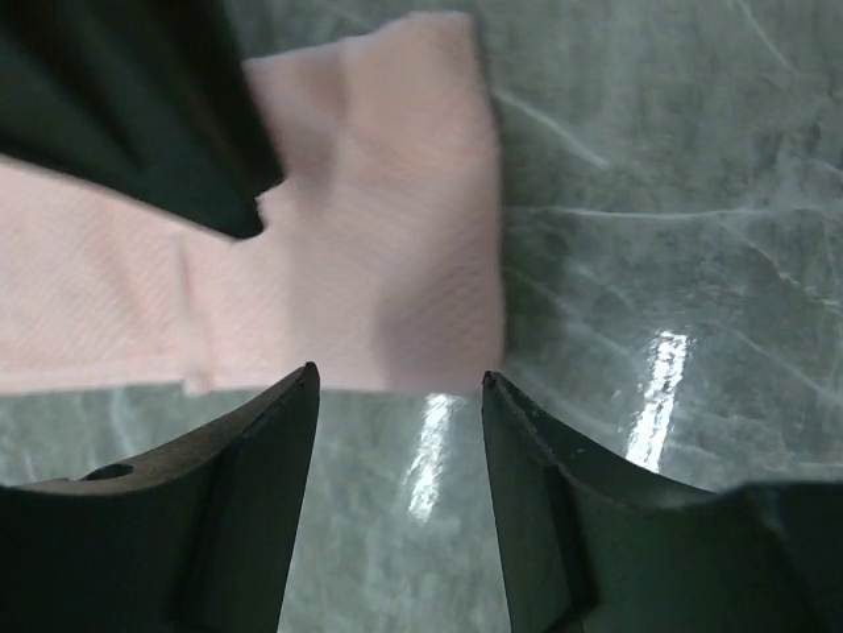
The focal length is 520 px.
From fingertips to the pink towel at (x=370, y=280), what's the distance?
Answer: 58 millimetres.
